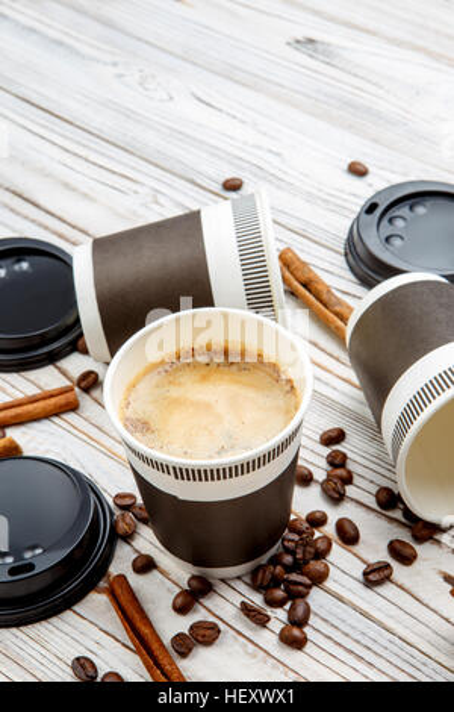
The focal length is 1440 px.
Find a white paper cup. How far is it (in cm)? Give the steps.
Location: (214, 488)
Edges: (205, 309), (223, 576)
Size in the image = sqrt((223 - 205)^2 + (576 - 309)^2) = 268 px
Actual size: about 10.5 cm
Depth = focal length * actual size / size in the image = 1440 * 10.5 / 268 = 56.4 cm
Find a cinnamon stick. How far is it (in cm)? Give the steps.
Location: (144, 629)
Edges: (112, 577), (176, 680)
Size in the image = sqrt((176 - 112)^2 + (680 - 577)^2) = 121 px
Actual size: about 4.9 cm
Depth = focal length * actual size / size in the image = 1440 * 4.9 / 121 = 58.3 cm
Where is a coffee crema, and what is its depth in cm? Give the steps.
Location: (208, 406)
Edges: (120, 414), (300, 400)
Size in the image = sqrt((300 - 120)^2 + (414 - 400)^2) = 181 px
Actual size: about 7.2 cm
Depth = focal length * actual size / size in the image = 1440 * 7.2 / 181 = 57.3 cm
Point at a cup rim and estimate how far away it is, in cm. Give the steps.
Location: (218, 459)
Edges: (105, 406), (312, 382)
Size in the image = sqrt((312 - 105)^2 + (406 - 382)^2) = 208 px
Actual size: about 7.7 cm
Depth = focal length * actual size / size in the image = 1440 * 7.7 / 208 = 53.3 cm
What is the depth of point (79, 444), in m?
0.660
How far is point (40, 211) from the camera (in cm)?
77.5
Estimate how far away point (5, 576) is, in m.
0.585
